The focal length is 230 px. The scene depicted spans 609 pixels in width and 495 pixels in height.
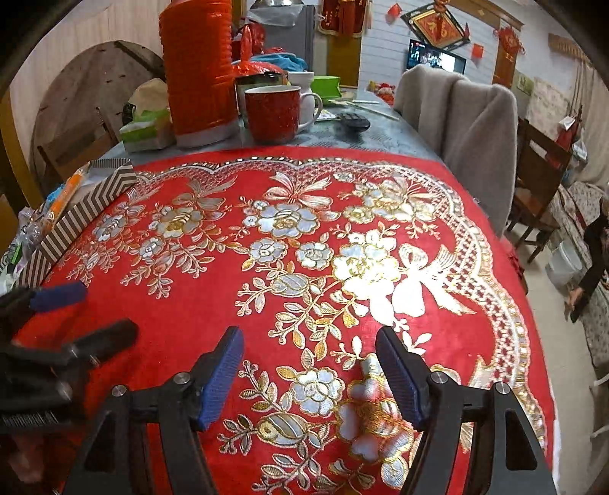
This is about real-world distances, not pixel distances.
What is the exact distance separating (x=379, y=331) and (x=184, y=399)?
0.094 m

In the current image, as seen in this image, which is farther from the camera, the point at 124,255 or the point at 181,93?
the point at 181,93

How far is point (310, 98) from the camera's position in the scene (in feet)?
1.017

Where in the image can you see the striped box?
[72,221]

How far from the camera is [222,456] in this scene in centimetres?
9.1

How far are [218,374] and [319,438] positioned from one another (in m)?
0.067

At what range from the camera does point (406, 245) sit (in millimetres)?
189

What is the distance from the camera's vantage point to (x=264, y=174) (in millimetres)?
257

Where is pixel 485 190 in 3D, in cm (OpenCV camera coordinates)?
(28.4, -12.6, 27.4)

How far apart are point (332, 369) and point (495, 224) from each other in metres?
0.347

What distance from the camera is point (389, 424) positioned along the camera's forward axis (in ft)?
0.341

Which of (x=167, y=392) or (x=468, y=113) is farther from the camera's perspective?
(x=468, y=113)

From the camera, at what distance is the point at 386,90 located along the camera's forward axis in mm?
2000

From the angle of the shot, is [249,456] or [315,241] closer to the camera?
[249,456]

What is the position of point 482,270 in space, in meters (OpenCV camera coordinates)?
(0.163, 0.000, 0.172)

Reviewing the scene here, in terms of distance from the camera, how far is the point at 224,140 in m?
0.355

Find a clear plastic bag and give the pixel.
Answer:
(32, 232)

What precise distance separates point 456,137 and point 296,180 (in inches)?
13.23

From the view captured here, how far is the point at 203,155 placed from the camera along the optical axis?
1.005 ft
